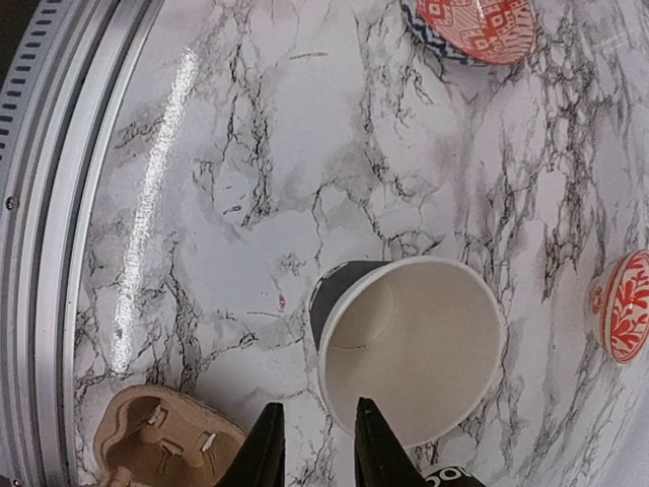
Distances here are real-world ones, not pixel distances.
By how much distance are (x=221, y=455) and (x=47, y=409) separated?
15.8 centimetres

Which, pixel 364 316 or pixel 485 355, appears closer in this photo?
pixel 485 355

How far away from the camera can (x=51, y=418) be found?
0.21 meters

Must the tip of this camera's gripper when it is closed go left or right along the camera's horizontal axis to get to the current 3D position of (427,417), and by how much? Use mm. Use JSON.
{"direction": "right", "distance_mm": 53}

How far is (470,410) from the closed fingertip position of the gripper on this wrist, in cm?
9.2

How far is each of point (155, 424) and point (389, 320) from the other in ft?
0.64

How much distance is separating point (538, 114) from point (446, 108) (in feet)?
0.36

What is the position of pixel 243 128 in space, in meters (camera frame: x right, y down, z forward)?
(-0.049, -0.076, 0.225)

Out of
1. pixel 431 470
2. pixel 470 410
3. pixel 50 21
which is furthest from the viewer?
pixel 431 470

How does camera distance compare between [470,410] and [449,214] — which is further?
[449,214]

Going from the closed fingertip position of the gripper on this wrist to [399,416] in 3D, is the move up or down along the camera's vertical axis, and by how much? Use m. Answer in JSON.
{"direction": "down", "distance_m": 0.034}

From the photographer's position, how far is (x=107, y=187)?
210mm

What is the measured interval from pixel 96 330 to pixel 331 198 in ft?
0.64

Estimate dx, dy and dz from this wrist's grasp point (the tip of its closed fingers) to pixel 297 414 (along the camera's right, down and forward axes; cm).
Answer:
(-1.5, 7.8, 14.7)

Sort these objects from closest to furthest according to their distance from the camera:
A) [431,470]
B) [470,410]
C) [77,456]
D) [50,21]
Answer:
[470,410], [50,21], [77,456], [431,470]

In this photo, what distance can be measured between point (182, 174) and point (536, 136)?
0.989 ft

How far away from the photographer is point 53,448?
8.20 inches

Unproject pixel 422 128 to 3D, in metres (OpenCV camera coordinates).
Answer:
(0.080, -0.085, 0.247)

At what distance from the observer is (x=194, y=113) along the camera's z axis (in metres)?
0.22

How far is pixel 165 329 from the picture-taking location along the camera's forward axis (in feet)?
0.73

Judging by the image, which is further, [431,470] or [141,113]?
[431,470]

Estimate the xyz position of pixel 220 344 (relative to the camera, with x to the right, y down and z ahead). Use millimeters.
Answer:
(-66, 71, 229)

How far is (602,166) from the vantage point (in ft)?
0.95

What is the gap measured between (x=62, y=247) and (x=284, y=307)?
169 mm

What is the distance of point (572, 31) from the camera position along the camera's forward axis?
27.8cm

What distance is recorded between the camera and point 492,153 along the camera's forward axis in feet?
0.85

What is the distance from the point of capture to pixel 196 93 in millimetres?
217
